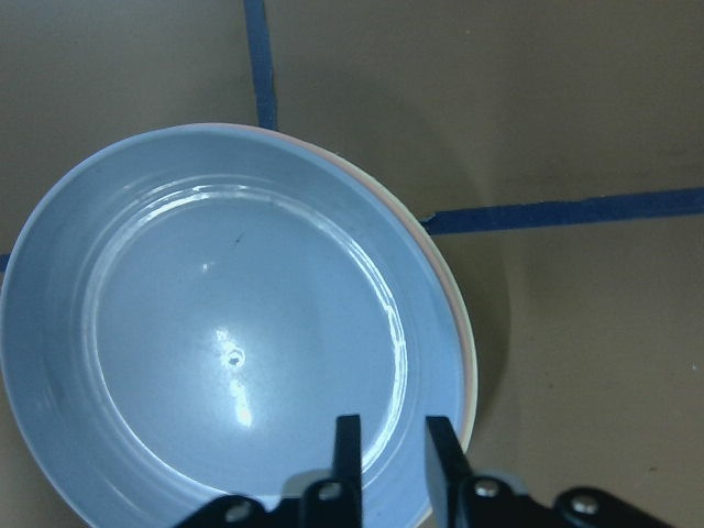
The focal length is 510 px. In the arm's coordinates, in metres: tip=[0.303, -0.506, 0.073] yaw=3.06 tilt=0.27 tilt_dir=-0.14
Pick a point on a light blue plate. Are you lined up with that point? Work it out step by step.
Light blue plate: pixel (218, 290)
Spot straight below the gripper: (420, 386)
Offset right in the picture ≈ -0.095 m
Offset up in the picture ≈ 0.039 m
Picture right, in the arm's axes = (cos(yaw), sin(yaw)) = (cos(3.06), sin(3.06)) = (-0.997, 0.082)
Picture up, in the arm's axes = (-sin(yaw), cos(yaw)) = (-0.082, -0.997)
Move = offset right × picture right + offset up × picture up = -0.095 × (-0.997, 0.082) + 0.039 × (-0.082, -0.997) = (0.092, -0.047) m
Target = tip + move = (0.303, -0.506) + (0.092, -0.047) = (0.395, -0.553) m
Distance to move = √(0.092² + (-0.047)²) = 0.103 m
Lined up (within 0.02 m)? 0.103 ≥ 0.02, so no
